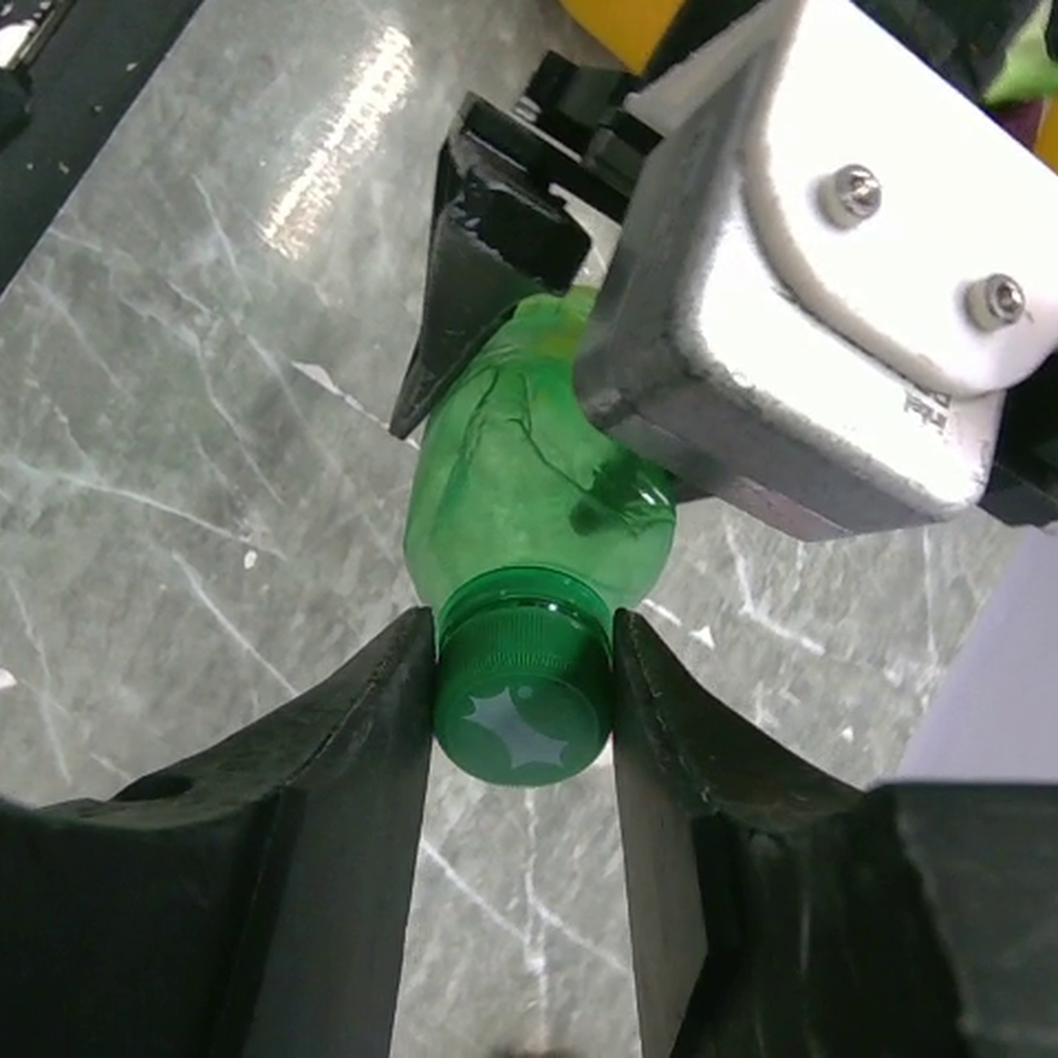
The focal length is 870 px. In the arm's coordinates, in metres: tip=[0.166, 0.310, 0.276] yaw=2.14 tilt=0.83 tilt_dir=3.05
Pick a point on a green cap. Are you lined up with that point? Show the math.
Green cap: pixel (521, 710)
Going straight down, the gripper lands at: (521, 631)
Gap right in the image ≈ -0.008 m
Gap up in the image ≈ -0.007 m
Image right, in the arm's axes = (cos(yaw), sin(yaw)) = (cos(2.14), sin(2.14)) = (-0.539, 0.842)
Image up, in the arm's axes = (-sin(yaw), cos(yaw)) = (-0.842, -0.539)
Move = gap right × image right + gap up × image up = -0.008 × (-0.539, 0.842) + (-0.007) × (-0.842, -0.539) = (0.010, -0.003) m
Target = tip + move = (0.166, 0.310) + (0.010, -0.003) = (0.176, 0.307) m
Length of the move = √(0.010² + (-0.003)²) = 0.010 m
Lined up (within 0.02 m)? 0.010 < 0.02, so yes
